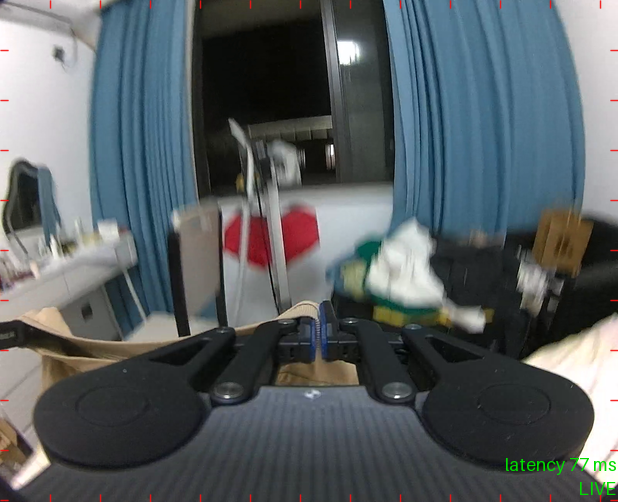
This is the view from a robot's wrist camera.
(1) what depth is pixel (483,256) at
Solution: The camera depth at pixel (483,256) is 3.1 feet.
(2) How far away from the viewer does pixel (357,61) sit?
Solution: Measured from the camera, pixel (357,61) is 4.5 feet away.
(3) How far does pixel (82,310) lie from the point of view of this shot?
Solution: The z-distance from the camera to pixel (82,310) is 4.2 feet.
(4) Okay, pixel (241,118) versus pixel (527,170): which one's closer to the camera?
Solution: Pixel (241,118) and pixel (527,170) differ in depth, and the closer of them is pixel (527,170).
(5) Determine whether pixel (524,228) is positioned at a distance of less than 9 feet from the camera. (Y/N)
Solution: Y
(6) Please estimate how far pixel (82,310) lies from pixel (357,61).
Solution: The straight-line distance between pixel (82,310) and pixel (357,61) is 7.2 feet.
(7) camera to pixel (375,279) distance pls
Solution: The camera's distance to pixel (375,279) comes out to 3.3 feet.
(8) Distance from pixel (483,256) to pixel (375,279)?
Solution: Pixel (375,279) and pixel (483,256) sit about 1.4 feet from each other.
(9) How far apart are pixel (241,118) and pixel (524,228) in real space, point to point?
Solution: The distance from pixel (241,118) to pixel (524,228) is 5.8 feet.
